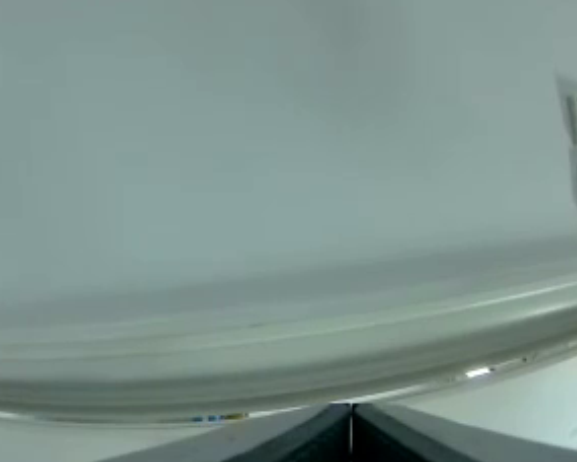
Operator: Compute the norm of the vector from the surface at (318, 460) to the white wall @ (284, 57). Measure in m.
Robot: 0.391 m
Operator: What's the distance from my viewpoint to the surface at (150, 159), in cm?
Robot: Roughly 36.3 cm from the viewpoint.
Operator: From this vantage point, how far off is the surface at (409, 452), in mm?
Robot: 63 mm or so.
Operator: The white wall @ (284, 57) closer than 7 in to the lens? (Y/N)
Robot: N
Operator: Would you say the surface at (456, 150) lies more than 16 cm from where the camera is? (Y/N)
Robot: Y
